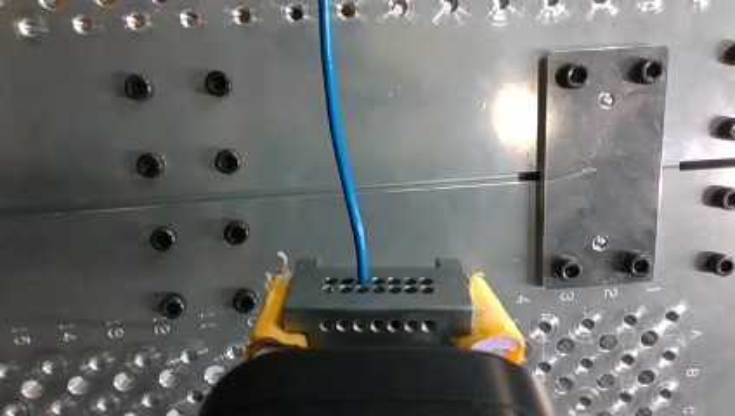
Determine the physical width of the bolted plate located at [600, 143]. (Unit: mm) It measures about 50 millimeters.
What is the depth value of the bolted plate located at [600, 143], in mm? About 216 millimeters from the camera.
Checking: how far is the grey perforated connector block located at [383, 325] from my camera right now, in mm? Estimated at 104 millimeters.
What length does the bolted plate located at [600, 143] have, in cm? That's around 9.8 centimeters.
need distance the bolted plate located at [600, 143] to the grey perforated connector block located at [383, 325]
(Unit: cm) Around 15.5 centimeters, point to point.
